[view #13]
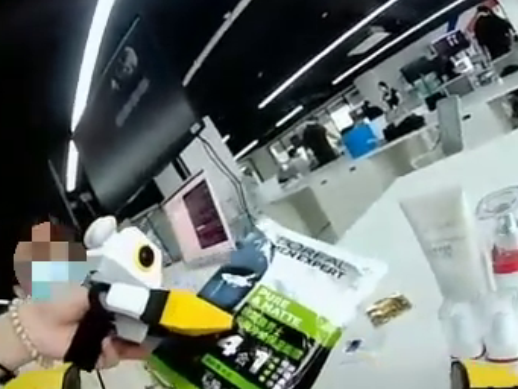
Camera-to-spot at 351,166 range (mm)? About 2858 millimetres from the camera.
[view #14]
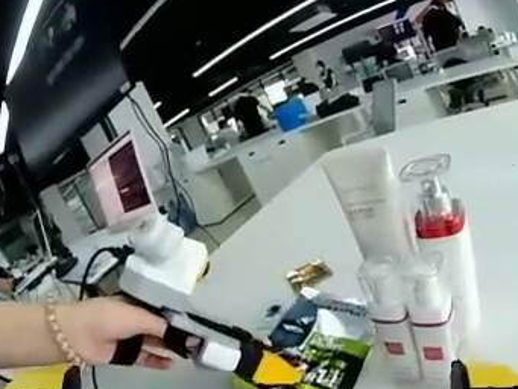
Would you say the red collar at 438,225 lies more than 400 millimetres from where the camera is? no
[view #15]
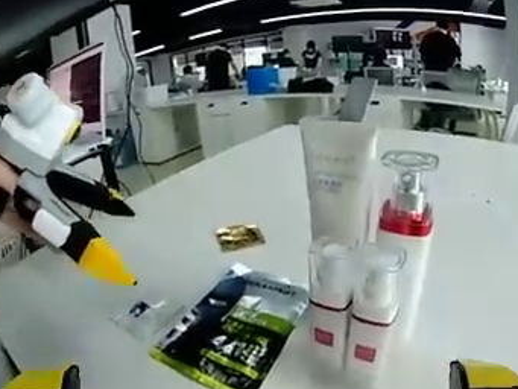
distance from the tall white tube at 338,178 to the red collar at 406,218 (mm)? It's about 56 millimetres.
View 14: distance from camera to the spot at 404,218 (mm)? Approximately 227 millimetres.
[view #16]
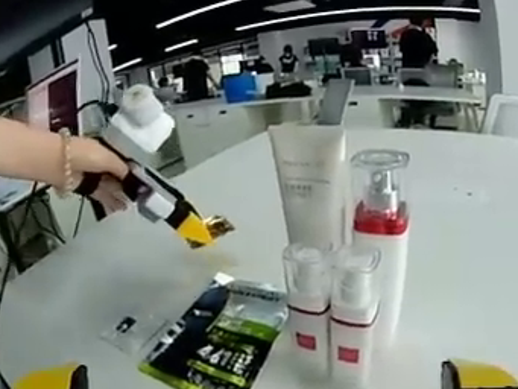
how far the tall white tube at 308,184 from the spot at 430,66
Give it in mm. Approximately 3913 millimetres.
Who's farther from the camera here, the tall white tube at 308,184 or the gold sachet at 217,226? It would be the gold sachet.
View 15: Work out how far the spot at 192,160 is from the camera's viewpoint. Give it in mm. Looks like 3762 millimetres.
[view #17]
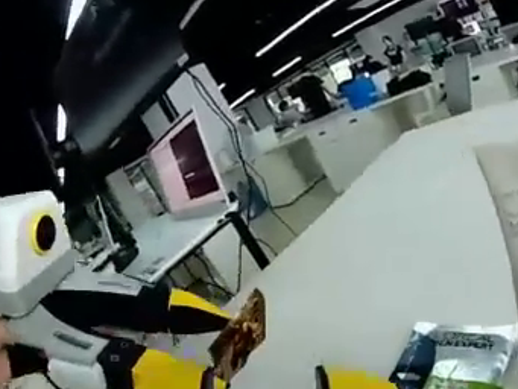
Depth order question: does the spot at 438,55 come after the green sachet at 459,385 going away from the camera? yes
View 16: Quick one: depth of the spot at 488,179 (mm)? About 545 millimetres from the camera.
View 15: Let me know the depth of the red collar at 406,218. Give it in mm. The camera is 198 millimetres from the red collar at 406,218.
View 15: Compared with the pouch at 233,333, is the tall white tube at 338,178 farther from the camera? no
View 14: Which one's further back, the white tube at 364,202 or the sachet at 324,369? The sachet sits farther back.
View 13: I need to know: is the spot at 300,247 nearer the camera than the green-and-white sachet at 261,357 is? no
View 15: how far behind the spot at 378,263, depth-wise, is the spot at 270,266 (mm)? Around 219 millimetres, I think.
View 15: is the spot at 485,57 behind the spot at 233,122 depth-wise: yes
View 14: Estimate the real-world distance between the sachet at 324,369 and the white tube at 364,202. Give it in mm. About 172 millimetres.
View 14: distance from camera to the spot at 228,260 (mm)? The depth is 701 millimetres.
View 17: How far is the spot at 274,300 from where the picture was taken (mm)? Depth: 525 millimetres.
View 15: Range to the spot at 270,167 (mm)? Its depth is about 774 millimetres.
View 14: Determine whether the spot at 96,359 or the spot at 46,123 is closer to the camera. It looks like the spot at 96,359 is nearer.
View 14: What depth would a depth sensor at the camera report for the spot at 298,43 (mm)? Approximately 5581 millimetres.
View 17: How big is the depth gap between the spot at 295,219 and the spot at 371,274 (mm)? Depth difference is 2929 millimetres.
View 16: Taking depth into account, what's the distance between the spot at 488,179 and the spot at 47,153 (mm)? 740 millimetres or so.
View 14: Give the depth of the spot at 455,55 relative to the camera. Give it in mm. Approximately 2925 millimetres.
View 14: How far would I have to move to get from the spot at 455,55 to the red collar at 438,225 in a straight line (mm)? Best guess: 3804 millimetres.
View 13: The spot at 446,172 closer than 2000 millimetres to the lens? yes
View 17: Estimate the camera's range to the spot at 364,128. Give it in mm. 2654 millimetres or so.
